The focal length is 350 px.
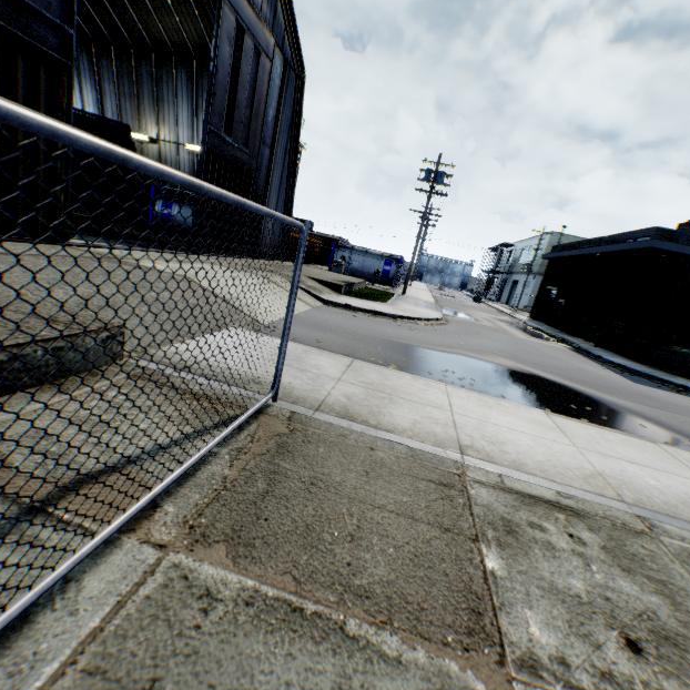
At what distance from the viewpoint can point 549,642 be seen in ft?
7.07

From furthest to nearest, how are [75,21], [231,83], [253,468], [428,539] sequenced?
1. [231,83]
2. [75,21]
3. [253,468]
4. [428,539]

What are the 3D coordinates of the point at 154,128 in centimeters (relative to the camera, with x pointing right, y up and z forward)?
(-1290, 1474, 2429)

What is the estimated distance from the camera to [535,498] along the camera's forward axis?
12.0 ft

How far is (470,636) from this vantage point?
6.85 ft

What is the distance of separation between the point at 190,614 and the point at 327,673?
0.77m

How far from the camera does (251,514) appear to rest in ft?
8.64

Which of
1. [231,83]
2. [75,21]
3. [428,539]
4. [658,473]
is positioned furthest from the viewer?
[231,83]

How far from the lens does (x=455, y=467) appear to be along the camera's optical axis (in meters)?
3.92

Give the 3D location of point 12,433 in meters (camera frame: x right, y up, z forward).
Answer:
(-2.69, -0.72, 2.92)

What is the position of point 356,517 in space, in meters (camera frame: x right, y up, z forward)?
(0.10, -1.38, 2.84)

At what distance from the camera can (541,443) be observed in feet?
16.8

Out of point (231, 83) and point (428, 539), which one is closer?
point (428, 539)

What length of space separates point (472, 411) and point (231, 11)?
684 inches

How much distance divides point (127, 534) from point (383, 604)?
1653 millimetres

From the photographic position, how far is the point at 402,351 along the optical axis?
9675 mm

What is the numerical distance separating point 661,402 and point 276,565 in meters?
13.3

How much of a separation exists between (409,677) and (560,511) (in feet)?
8.26

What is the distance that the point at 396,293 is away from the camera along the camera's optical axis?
26.8 meters

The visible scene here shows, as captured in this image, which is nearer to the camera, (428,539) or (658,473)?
(428,539)

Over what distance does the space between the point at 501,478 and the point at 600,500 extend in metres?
1.13

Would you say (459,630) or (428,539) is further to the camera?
(428,539)

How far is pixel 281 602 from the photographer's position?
2.04 metres
